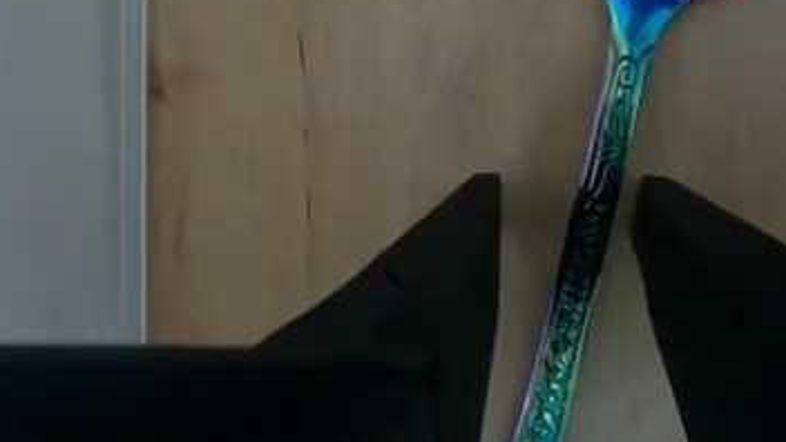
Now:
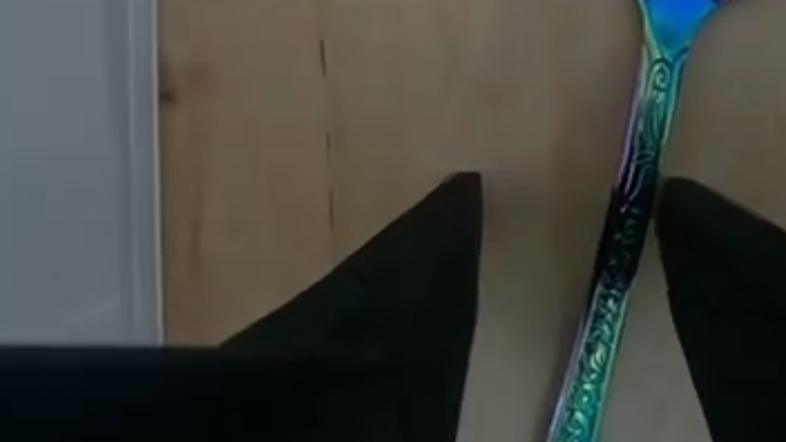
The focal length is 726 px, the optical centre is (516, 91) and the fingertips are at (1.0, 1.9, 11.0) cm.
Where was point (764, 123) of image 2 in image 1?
[736, 123]
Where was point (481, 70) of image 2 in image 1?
[452, 69]
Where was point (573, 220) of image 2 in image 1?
[541, 217]
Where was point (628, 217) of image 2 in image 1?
[592, 214]
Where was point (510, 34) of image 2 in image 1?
[480, 33]
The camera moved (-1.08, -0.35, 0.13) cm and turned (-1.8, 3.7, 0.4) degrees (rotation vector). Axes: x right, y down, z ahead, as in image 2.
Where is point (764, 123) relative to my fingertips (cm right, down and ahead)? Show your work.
In image 1: (736, 123)
Lens distortion: small
Without the rotation = (736, 123) rotated by (1.8, -3.7, -0.4) degrees = (686, 98)
Parallax in x = 686 - 764 = -78 px
Pixels from centre = 686 - 516 = 170 px
Depth = (focal length * move right - pixels from centre * move ahead) / parallax = (726 * (-1.08) - 170 * 0.13) / (-78) = (-784.08 - 22.1) / (-78) = -806.18 / (-78) = 10.3 cm
Right of the camera = (x - centre x) * depth / focal length = (764 - 516) * 10.3 / 726 = 3.5 cm
Down from the camera = (y - centre y) * depth / focal length = (123 - 91) * 10.3 / 726 = 0.5 cm
From the fingertips = (right, down, depth) - fingertips = (3.5, 0.5, 10.3) - (1.0, 1.9, 11.0) = (2.5, -1.4, -0.7) cm
Between the fingers? maybe
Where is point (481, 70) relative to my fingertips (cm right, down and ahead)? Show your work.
In image 1: (452, 69)
Lens distortion: small
Without the rotation = (452, 69) rotated by (1.8, -3.7, -0.4) degrees = (404, 46)
Parallax in x = 404 - 481 = -77 px
Pixels from centre = 404 - 516 = -112 px
Depth = (focal length * move right - pixels from centre * move ahead) / parallax = (726 * (-1.08) - (-112) * 0.13) / (-77) = (-784.08 - (-14.56)) / (-77) = -769.52 / (-77) = 10.0 cm
Right of the camera = (x - centre x) * depth / focal length = (481 - 516) * 10.0 / 726 = -0.5 cm
Down from the camera = (y - centre y) * depth / focal length = (70 - 91) * 10.0 / 726 = -0.3 cm
From the fingertips = (right, down, depth) - fingertips = (-0.5, -0.3, 10.0) - (1.0, 1.9, 11.0) = (-1.5, -2.2, -1.0) cm
Between the fingers? no
